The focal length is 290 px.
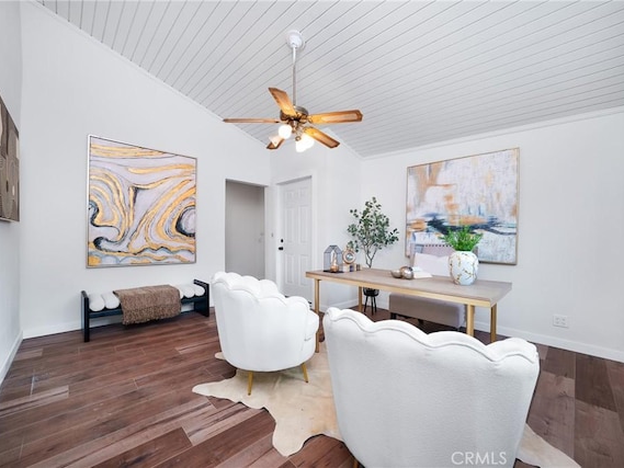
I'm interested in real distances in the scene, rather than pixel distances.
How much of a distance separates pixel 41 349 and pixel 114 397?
1.46m

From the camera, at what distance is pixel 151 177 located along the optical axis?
3.81 m

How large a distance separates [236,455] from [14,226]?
2.96 m

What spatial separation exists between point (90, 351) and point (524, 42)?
458 cm

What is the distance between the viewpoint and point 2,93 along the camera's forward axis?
223 centimetres

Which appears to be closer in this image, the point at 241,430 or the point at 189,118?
the point at 241,430

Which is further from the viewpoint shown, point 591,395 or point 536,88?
point 536,88

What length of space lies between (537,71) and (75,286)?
16.8 ft

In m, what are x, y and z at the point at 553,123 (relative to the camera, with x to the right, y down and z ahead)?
(2.46, -1.13, 2.95)

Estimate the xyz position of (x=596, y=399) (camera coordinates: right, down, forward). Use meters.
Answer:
(1.97, 1.15, 2.00)

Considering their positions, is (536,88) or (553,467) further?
(536,88)

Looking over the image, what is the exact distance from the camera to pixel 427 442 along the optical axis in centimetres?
100

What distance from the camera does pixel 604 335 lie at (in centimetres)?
270

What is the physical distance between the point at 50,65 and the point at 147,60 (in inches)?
37.7

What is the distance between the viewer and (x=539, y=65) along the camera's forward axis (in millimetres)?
2392

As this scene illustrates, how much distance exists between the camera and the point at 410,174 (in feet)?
13.2

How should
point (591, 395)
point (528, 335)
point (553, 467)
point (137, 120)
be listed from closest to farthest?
point (553, 467) < point (591, 395) < point (528, 335) < point (137, 120)

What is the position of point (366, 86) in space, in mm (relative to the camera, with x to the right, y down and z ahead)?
(582, -1575, 3076)

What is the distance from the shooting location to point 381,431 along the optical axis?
1.09m

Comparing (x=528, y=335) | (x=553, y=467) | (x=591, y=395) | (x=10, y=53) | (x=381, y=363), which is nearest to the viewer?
(x=381, y=363)

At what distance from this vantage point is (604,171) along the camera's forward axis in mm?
2707

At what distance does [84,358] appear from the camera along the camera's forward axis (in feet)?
8.46

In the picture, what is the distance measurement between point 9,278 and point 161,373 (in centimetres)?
157
